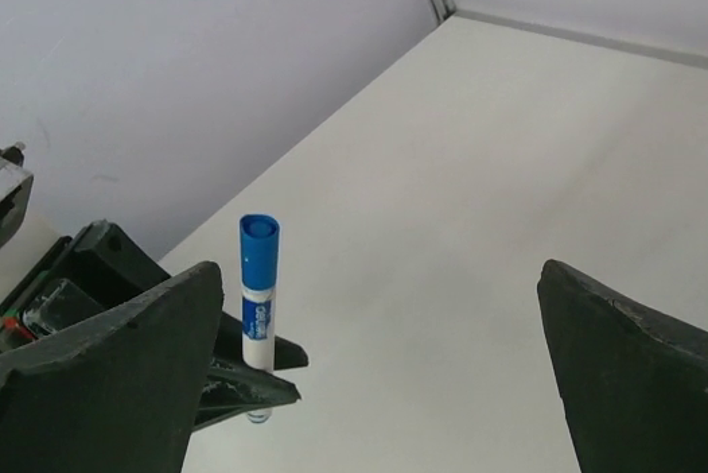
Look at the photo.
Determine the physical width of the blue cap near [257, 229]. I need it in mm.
15 mm
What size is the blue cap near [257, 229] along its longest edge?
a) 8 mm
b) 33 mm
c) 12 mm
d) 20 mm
b
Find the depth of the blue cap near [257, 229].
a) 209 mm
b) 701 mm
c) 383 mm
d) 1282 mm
a
